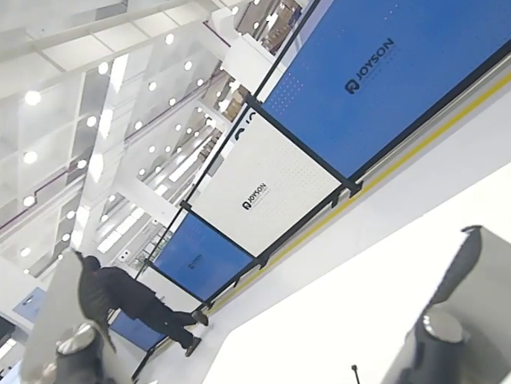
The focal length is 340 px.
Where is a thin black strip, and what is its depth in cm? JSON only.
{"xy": [253, 104], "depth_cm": 255.3}
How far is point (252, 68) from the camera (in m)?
5.083
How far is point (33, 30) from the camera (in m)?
3.823
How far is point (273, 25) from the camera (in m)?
5.446
